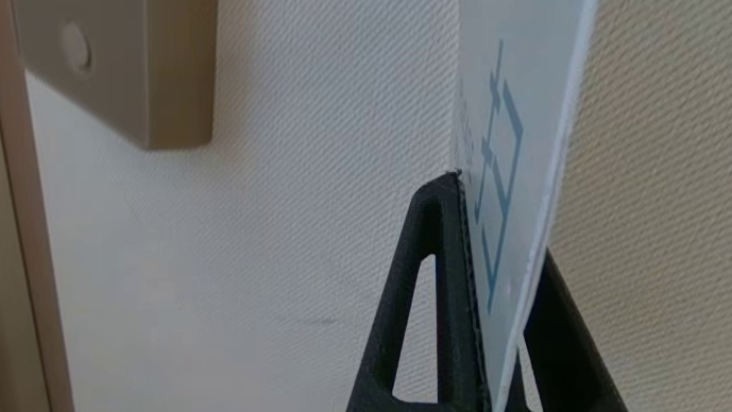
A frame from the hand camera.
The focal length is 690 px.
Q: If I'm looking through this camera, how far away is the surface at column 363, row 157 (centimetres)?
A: Somewhere near 14.5 centimetres.
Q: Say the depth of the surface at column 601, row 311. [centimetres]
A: Its depth is about 12.2 centimetres.
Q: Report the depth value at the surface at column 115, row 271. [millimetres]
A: 256 millimetres from the camera.
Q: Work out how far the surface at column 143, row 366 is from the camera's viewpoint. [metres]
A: 0.273 metres from the camera.
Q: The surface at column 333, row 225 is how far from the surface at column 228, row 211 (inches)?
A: I'd say 1.6 inches.
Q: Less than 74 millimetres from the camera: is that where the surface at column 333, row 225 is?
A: no
